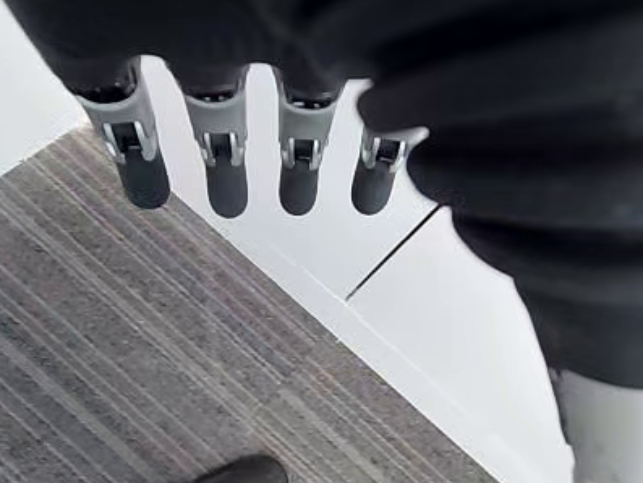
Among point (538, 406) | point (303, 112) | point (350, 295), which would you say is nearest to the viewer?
point (303, 112)

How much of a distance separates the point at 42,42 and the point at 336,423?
2.032 ft

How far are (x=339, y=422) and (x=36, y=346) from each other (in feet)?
1.241

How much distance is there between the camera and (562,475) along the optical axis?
561 millimetres

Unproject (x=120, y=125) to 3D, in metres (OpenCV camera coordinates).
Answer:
(-0.051, -0.029, 0.129)

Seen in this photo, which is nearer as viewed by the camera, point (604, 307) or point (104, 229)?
point (604, 307)

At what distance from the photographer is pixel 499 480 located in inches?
25.45

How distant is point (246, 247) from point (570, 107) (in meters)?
0.639

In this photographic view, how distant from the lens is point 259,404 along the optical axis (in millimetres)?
627

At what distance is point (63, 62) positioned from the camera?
0.095 metres

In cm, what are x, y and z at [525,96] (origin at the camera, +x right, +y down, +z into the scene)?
(2.4, -1.7, 5.7)

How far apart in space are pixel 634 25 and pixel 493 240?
0.108 ft

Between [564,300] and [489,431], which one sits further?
[489,431]

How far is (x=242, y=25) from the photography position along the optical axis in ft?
0.250

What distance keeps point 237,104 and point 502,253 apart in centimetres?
9.9

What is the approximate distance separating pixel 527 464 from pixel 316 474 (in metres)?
0.265

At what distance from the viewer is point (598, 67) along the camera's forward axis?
51mm

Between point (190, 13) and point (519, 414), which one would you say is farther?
point (519, 414)

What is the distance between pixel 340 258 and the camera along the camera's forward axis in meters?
0.545

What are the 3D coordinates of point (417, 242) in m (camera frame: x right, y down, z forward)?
(0.084, 0.001, 0.427)

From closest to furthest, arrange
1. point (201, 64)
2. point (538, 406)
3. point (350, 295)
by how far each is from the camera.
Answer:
point (201, 64) < point (538, 406) < point (350, 295)

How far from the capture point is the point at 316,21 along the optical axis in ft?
0.218

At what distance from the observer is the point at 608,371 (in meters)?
0.072
